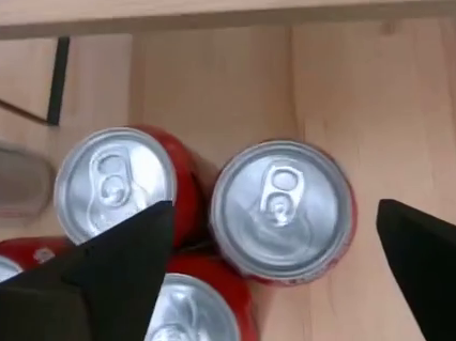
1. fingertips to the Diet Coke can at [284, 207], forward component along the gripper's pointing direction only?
approx. 1.1 in
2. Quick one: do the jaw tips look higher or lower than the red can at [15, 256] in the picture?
higher
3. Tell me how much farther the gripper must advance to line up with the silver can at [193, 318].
approx. 0.4 in
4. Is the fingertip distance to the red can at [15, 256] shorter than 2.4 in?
no
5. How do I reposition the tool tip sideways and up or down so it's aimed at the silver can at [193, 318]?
left 1.2 in / down 2.2 in
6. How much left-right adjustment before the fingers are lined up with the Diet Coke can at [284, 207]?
right 0.2 in
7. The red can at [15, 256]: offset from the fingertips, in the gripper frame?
left 4.6 in / down 1.8 in / forward 1.4 in
